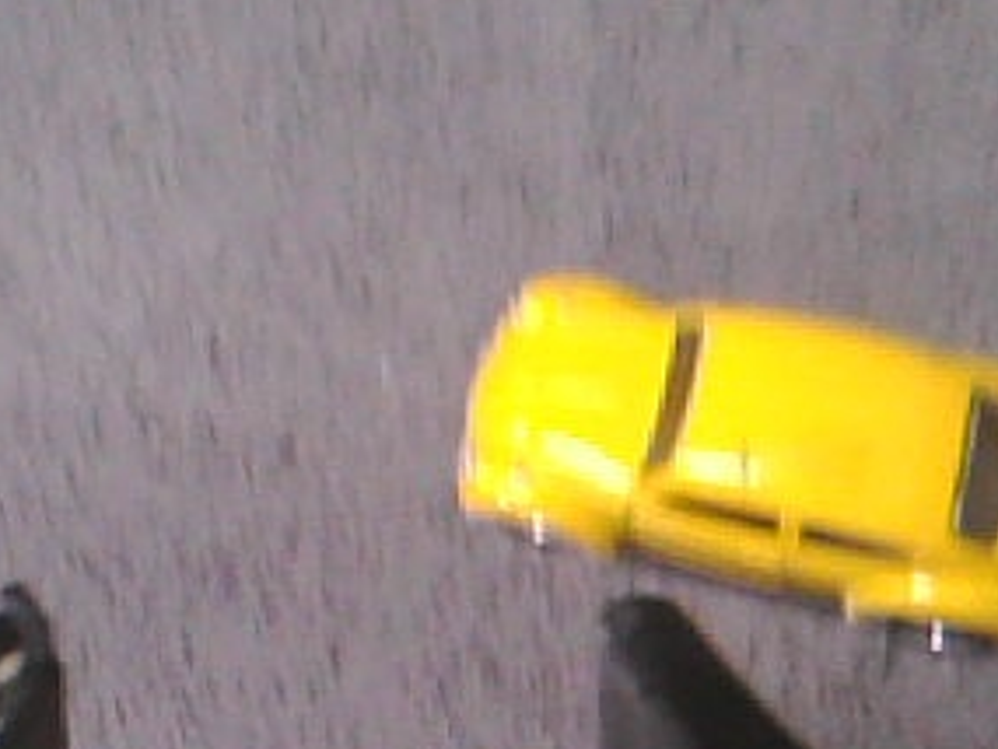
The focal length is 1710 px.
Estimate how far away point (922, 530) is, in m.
0.272
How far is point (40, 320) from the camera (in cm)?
35.7
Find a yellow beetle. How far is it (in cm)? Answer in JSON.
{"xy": [824, 456], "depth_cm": 27.7}
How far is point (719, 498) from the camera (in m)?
0.281
